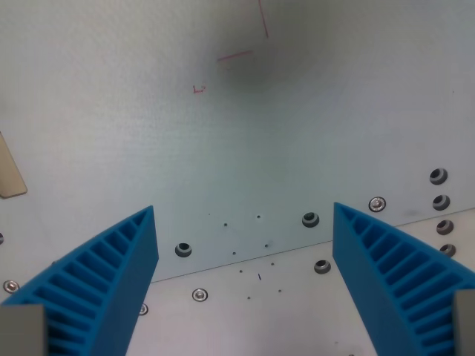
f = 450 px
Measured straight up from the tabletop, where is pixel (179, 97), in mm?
0 millimeters
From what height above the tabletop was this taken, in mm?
425 millimeters
